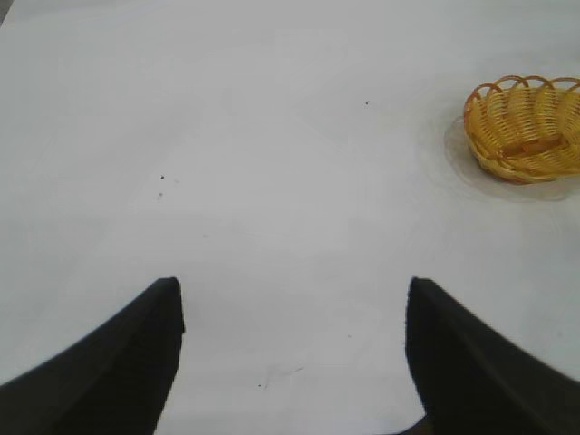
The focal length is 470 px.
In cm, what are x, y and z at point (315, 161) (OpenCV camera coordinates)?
(1.9, -4.2, 45.0)

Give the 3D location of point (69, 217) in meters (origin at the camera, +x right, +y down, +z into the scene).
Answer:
(-0.191, 0.010, 0.397)

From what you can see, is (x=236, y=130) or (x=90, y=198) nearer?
(x=90, y=198)

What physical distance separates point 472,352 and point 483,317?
30.5 centimetres

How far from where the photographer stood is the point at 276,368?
13.26 inches

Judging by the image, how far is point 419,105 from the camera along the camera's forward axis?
0.50 m

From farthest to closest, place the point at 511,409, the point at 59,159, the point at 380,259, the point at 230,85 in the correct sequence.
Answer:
the point at 230,85, the point at 59,159, the point at 380,259, the point at 511,409

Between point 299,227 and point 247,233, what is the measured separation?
45 millimetres

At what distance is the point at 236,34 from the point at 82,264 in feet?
1.05

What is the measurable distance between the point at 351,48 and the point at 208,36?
6.55 inches

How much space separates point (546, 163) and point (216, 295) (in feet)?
1.06

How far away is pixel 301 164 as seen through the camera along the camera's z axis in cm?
44.6

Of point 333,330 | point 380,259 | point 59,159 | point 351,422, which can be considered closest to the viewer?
point 351,422

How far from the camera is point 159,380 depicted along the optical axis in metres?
0.10

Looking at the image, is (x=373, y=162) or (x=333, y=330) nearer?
(x=333, y=330)

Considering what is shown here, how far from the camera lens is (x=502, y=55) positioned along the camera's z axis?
0.56 m

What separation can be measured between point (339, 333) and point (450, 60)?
0.36 meters

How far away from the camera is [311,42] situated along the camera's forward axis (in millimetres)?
553

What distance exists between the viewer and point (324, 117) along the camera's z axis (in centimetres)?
48.4

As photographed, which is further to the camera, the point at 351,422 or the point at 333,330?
the point at 333,330

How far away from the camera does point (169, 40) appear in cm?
53.9

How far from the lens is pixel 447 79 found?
1.738 ft

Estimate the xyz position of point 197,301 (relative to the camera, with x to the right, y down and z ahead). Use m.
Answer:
(-0.076, 0.074, 0.362)
